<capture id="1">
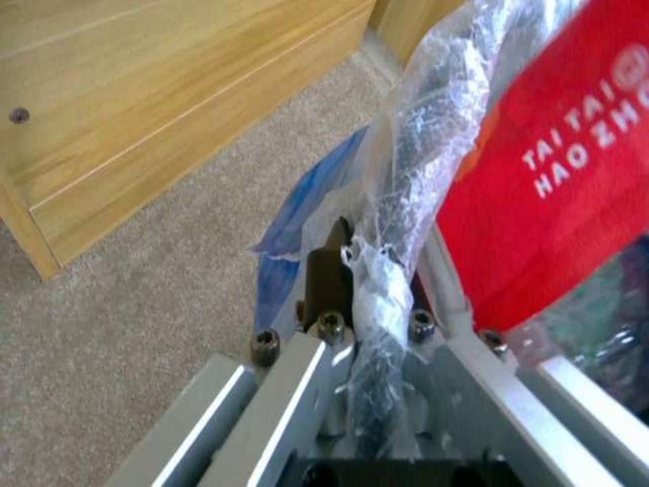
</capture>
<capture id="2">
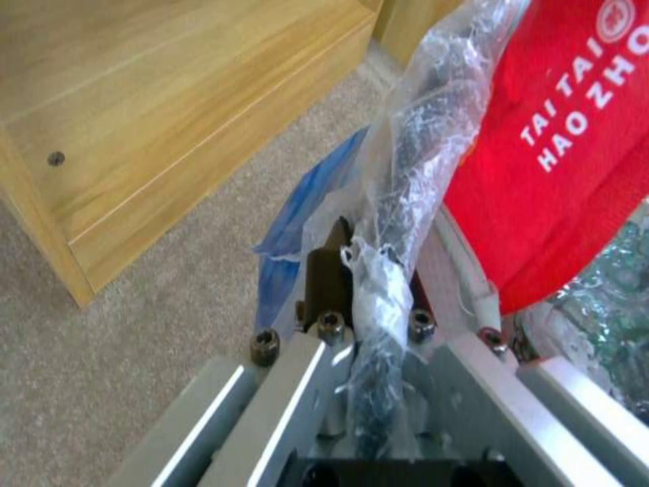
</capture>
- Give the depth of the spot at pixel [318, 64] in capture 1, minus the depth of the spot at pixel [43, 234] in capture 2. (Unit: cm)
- 27.1 cm
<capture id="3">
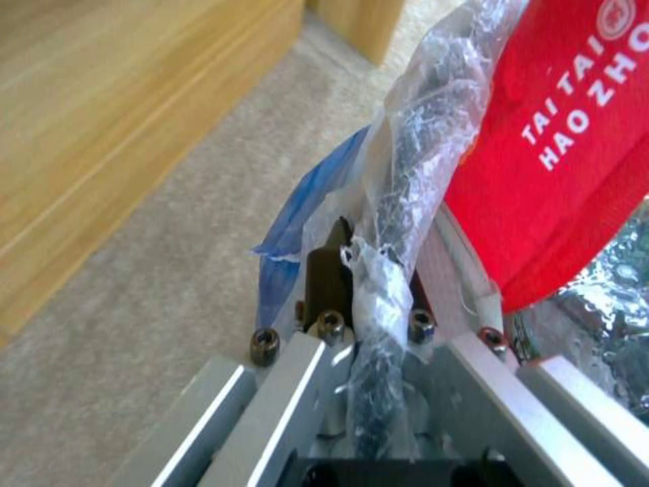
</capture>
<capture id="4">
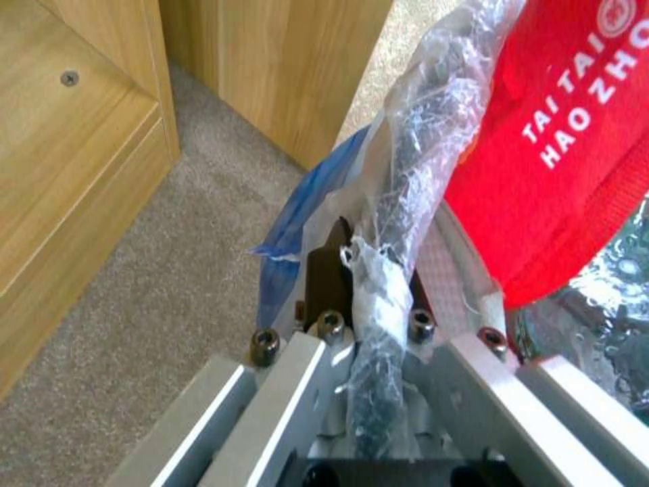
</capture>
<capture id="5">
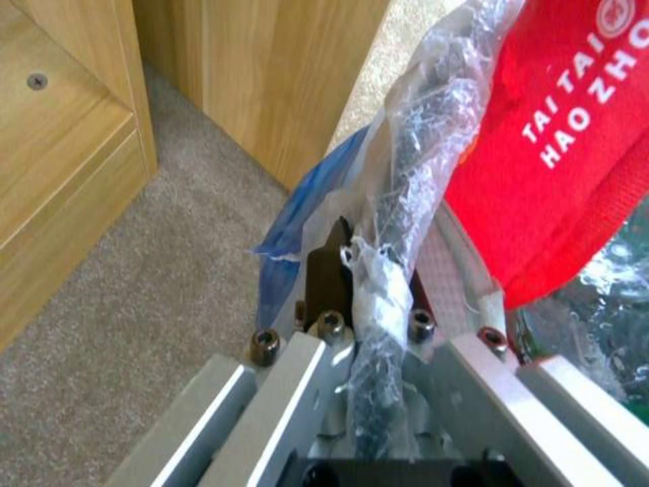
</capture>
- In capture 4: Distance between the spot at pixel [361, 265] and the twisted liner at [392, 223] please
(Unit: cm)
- 1.5 cm
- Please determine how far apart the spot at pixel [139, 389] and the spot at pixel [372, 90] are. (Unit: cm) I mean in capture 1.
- 48.7 cm
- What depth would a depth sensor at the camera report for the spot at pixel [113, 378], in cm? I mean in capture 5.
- 29.3 cm
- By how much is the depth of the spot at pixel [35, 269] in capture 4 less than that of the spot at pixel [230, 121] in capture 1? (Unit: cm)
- 15.4 cm
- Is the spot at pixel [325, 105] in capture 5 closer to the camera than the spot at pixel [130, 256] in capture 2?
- Yes
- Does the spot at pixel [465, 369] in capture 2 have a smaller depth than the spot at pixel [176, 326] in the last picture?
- Yes
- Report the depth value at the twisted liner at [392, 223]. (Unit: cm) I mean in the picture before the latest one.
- 11.0 cm
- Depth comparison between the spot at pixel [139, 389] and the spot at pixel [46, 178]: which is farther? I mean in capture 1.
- The spot at pixel [139, 389]
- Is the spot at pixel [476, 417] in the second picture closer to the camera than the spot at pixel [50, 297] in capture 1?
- Yes
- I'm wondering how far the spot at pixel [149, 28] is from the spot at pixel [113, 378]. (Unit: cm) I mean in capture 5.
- 27.6 cm
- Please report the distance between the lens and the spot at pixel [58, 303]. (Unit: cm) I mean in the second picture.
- 31.5 cm
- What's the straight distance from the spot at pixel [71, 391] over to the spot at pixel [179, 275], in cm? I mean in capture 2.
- 12.2 cm
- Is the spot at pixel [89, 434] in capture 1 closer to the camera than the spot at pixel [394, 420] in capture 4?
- No
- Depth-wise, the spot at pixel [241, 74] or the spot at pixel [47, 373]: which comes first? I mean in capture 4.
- The spot at pixel [47, 373]
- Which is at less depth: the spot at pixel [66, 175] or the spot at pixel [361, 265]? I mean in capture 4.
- The spot at pixel [361, 265]
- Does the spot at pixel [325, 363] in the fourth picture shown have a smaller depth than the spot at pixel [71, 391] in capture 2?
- Yes
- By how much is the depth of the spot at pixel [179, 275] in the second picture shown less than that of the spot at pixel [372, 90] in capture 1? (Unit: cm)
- 21.8 cm
